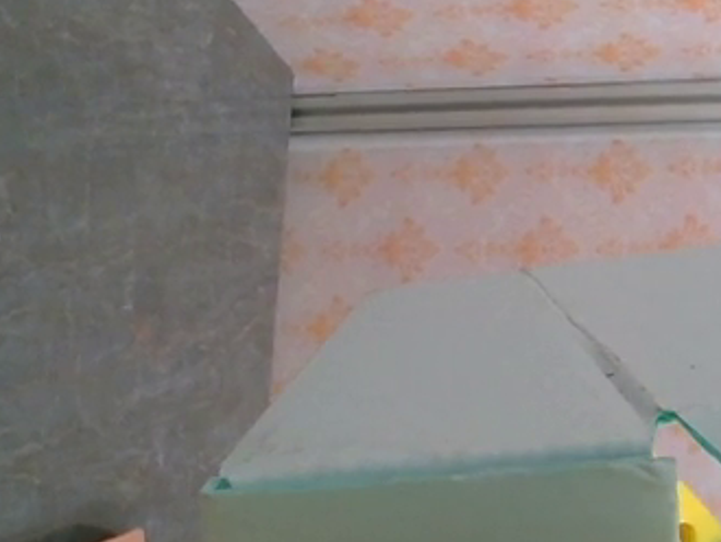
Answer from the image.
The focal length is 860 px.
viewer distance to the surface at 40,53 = 44.4 centimetres.
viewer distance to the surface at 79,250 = 47.2 centimetres.
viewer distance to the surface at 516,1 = 62.6 centimetres.
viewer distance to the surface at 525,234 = 74.6 centimetres.
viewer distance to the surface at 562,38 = 67.2 centimetres.
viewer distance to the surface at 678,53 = 67.7 centimetres.
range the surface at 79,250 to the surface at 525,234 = 40.1 centimetres.
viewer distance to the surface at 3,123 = 41.8 centimetres.
